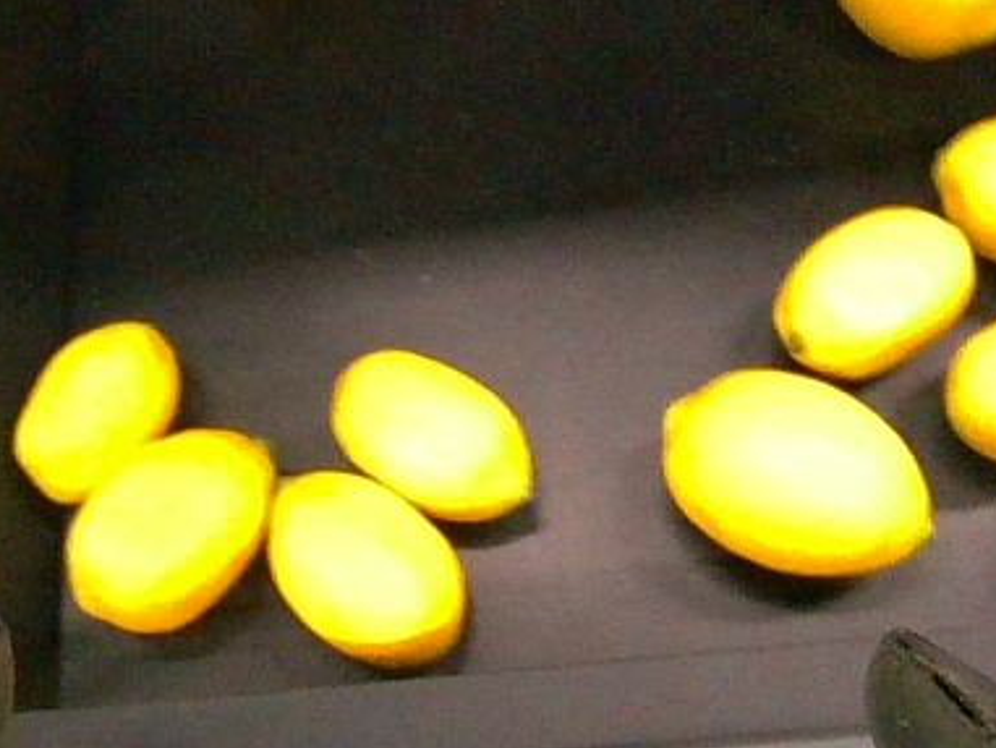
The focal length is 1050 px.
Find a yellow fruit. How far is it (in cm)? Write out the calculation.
Pixel: (785, 466)
Edge pixels: (665, 473), (921, 473)
Size in the image = 921 − 665 = 256 px
True size ≈ 8.3 cm
Distance from the camera = focal length × true size / size in the image = 1050 × 8.3 / 256 = 34.0 cm
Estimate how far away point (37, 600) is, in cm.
42.1
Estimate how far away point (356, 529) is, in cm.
36.6
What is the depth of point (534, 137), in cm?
47.5
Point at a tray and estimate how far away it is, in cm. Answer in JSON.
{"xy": [537, 150], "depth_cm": 47.3}
